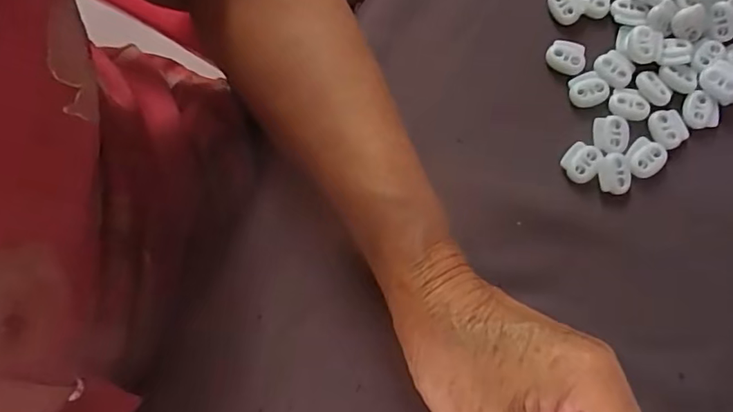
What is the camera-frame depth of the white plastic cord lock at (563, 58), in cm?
30.0
